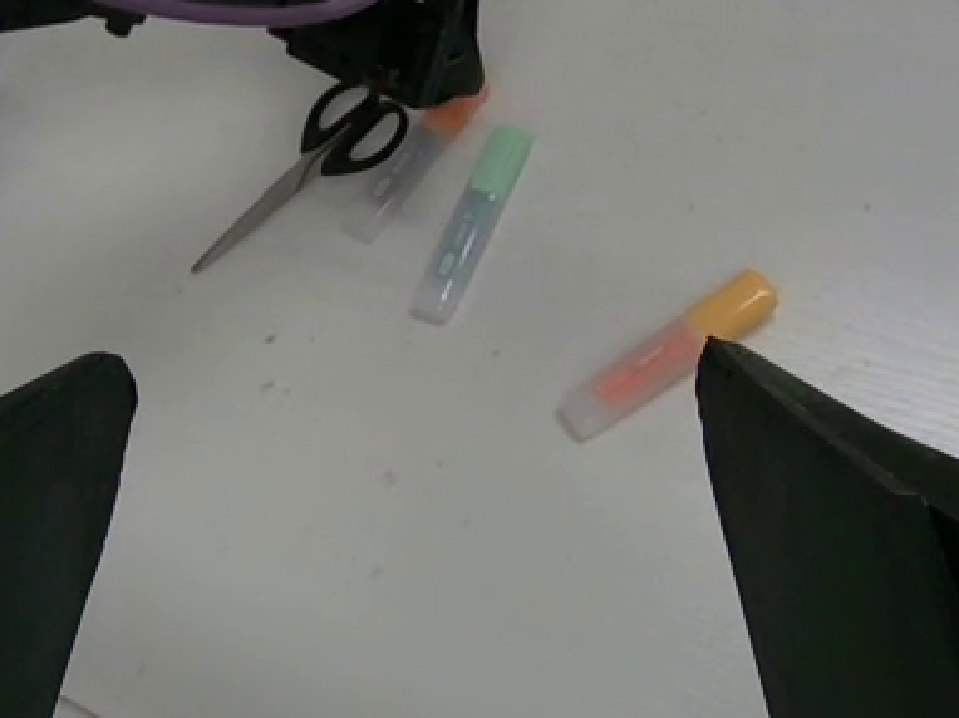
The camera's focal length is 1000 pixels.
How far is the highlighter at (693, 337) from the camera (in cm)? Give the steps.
Physical size ~ 12.3 cm
Edges: (565, 427), (771, 284)
Size in the image = sqrt((771 - 565)**2 + (427 - 284)**2) = 251 px
Distance from the camera = focal length * physical size / size in the image = 1000 * 12.3 / 251 = 49.0 cm
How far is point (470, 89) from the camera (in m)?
0.547
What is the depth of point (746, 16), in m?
0.572
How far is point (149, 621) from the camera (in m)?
0.499
